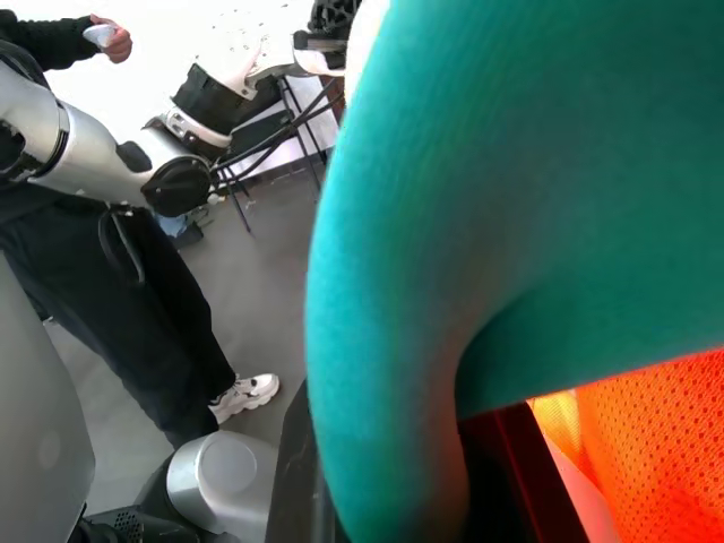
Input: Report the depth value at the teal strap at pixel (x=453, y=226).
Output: 4.5 centimeters
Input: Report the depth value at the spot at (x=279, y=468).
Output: 6.5 centimeters
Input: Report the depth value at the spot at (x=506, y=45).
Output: 4.0 centimeters
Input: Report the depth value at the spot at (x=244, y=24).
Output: 33.4 centimeters
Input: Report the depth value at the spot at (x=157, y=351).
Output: 89.6 centimeters
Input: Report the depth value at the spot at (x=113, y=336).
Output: 85.6 centimeters
